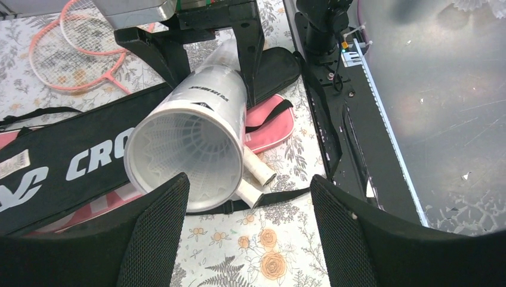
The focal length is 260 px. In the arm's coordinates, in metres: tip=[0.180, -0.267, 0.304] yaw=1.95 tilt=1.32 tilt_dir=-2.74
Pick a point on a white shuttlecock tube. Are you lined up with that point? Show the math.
White shuttlecock tube: pixel (255, 165)
Going straight down, the gripper lands at: (265, 236)
Error right in the image ≈ -0.013 m
Error up in the image ≈ 0.105 m
Image right, in the arm's axes = (cos(yaw), sin(yaw)) = (cos(1.95), sin(1.95)) = (-0.370, 0.929)
Image up, in the arm's axes = (-sin(yaw), cos(yaw)) = (-0.929, -0.370)
Move = error right · image right + error up · image up = -0.013 · (-0.370, 0.929) + 0.105 · (-0.929, -0.370) = (-0.093, -0.051) m
Target = tip + move = (0.180, -0.267) + (-0.093, -0.051) = (0.087, -0.318) m
Length of the move = √((-0.093)² + (-0.051)²) = 0.106 m
Lined up (within 0.02 m)? 0.106 ≥ 0.02, so no
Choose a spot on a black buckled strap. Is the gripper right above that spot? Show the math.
Black buckled strap: pixel (276, 197)
Going straight down, the gripper lands at: (265, 236)
Error right in the image ≈ 0.020 m
Error up in the image ≈ 0.060 m
Image right, in the arm's axes = (cos(yaw), sin(yaw)) = (cos(1.95), sin(1.95)) = (-0.370, 0.929)
Image up, in the arm's axes = (-sin(yaw), cos(yaw)) = (-0.929, -0.370)
Move = error right · image right + error up · image up = 0.020 · (-0.370, 0.929) + 0.060 · (-0.929, -0.370) = (-0.063, -0.004) m
Target = tip + move = (0.180, -0.267) + (-0.063, -0.004) = (0.117, -0.271) m
Length of the move = √((-0.063)² + (-0.004)²) = 0.063 m
Lined up (within 0.02 m)? 0.063 ≥ 0.02, so no
